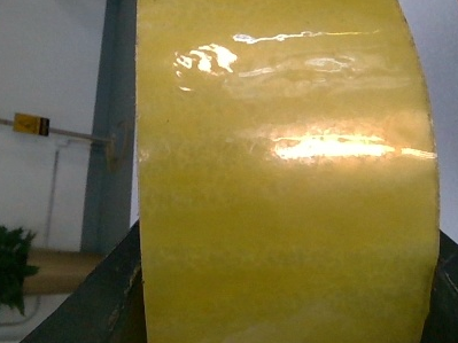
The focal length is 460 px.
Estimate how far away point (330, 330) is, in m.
0.076
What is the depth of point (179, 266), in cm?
7.0
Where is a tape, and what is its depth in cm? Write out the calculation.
Position in the image: (287, 160)
Edges: (139, 166), (436, 166)
Size in pixels = 436 − 139 = 297 px
Physical size ≈ 4.8 cm
Distance from the camera = focal length × physical size ÷ size in pixels = 460 × 4.8 ÷ 297 = 7.4 cm
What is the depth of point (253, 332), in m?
0.075
